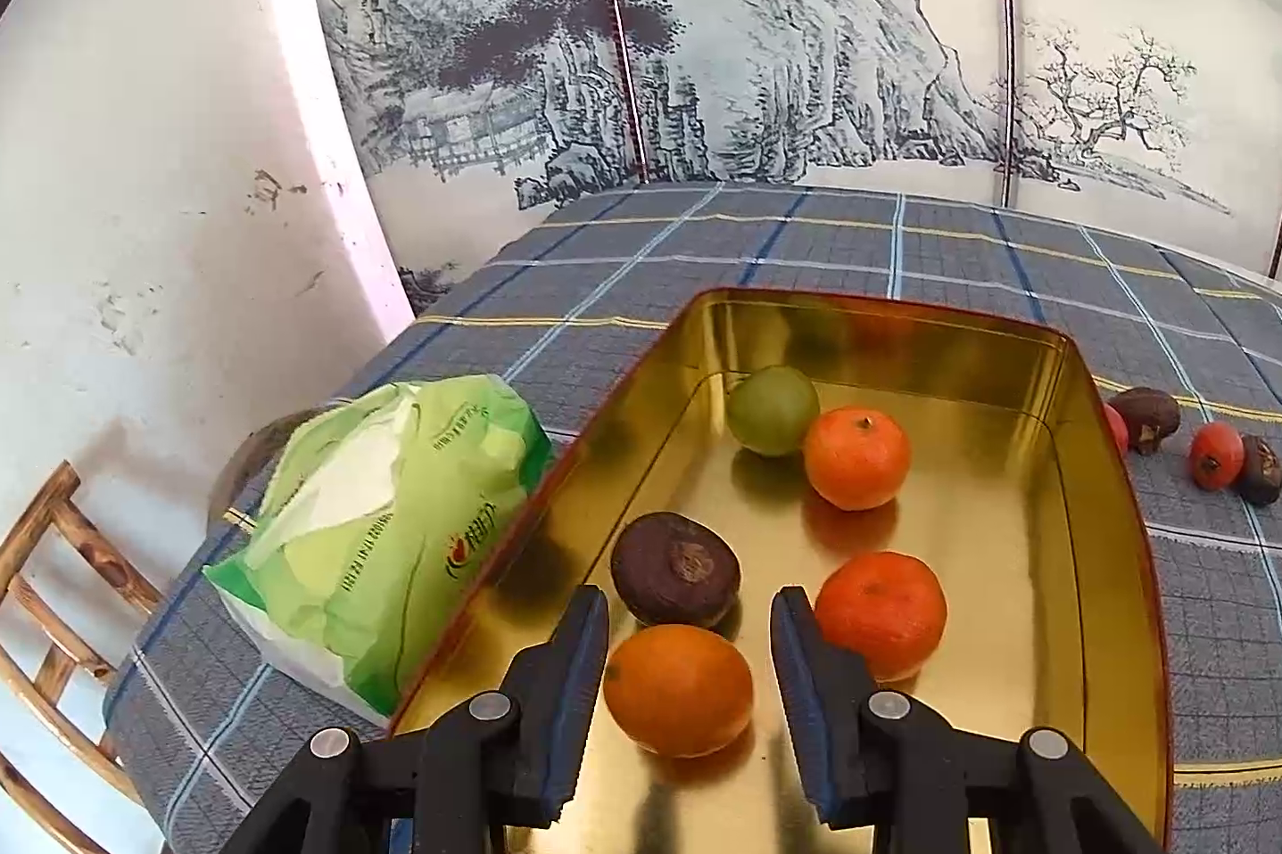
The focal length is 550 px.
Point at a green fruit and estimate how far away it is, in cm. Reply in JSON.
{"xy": [772, 408], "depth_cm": 20.9}
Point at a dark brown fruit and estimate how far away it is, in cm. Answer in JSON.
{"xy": [674, 569], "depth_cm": 15.9}
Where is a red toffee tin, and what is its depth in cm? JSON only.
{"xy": [1112, 532], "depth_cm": 13.4}
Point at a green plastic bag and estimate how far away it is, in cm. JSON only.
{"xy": [381, 514], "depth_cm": 14.7}
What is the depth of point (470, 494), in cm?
17.1
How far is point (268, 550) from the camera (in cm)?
13.7
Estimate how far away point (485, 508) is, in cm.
17.7
